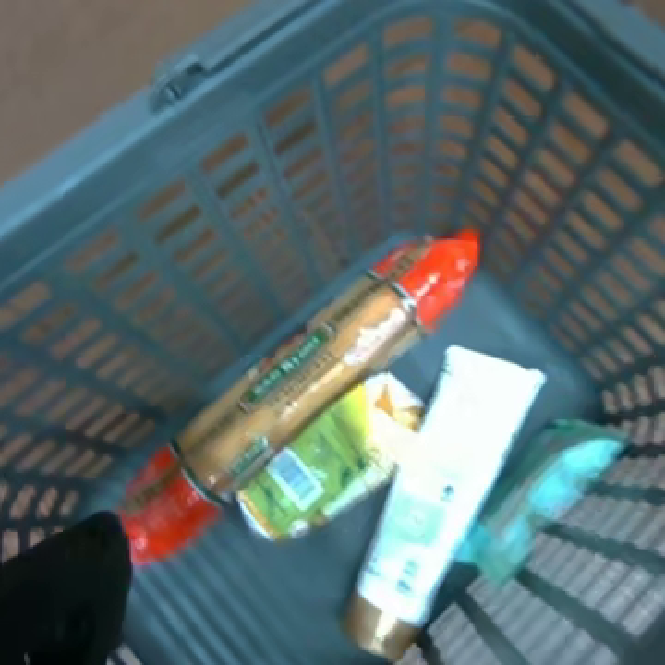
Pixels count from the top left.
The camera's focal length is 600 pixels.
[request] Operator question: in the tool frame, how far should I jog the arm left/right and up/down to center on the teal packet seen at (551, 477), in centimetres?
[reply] 8.4 cm right, 17.9 cm down
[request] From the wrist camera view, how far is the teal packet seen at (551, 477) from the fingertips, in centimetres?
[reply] 30.7 cm
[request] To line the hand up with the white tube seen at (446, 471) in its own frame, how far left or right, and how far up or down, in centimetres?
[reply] 1.8 cm right, 19.2 cm down
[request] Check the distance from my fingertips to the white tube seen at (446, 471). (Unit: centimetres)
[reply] 31.9 cm
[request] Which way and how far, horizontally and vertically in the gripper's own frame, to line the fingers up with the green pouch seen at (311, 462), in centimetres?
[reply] 7.1 cm left, 17.5 cm down
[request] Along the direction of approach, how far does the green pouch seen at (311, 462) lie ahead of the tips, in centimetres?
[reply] 24.4 cm
